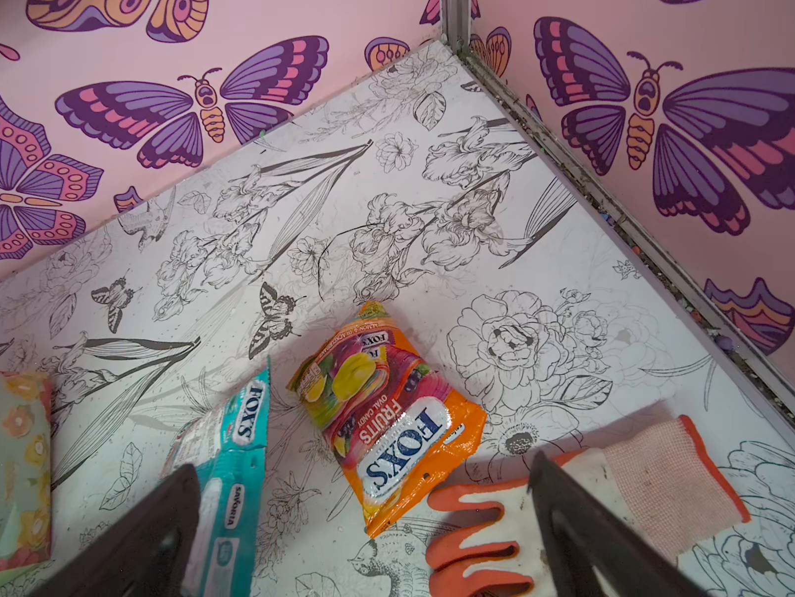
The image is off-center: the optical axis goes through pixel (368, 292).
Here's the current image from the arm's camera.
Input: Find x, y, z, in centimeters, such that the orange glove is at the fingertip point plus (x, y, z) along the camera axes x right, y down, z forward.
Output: 18.5, 8.8, 14.7
